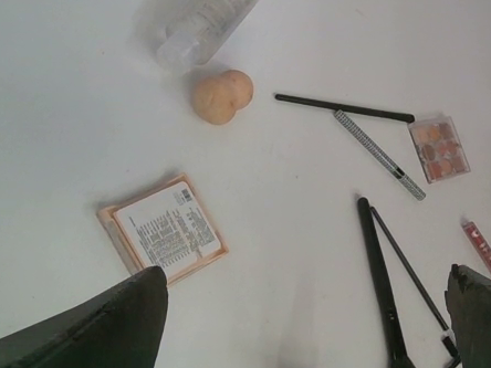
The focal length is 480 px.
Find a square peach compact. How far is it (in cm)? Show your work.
Location: (434, 133)
Endpoints: (429, 119), (449, 177)
Span in the image = √((449 - 429)² + (177 - 119)²) = 61 px
Actual span ≈ 6.9 cm
Depth = focal length × actual span / span in the image = 480 × 6.9 / 61 = 54.3 cm
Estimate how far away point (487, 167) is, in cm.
58.5
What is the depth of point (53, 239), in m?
0.312
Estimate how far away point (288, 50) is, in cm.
45.9
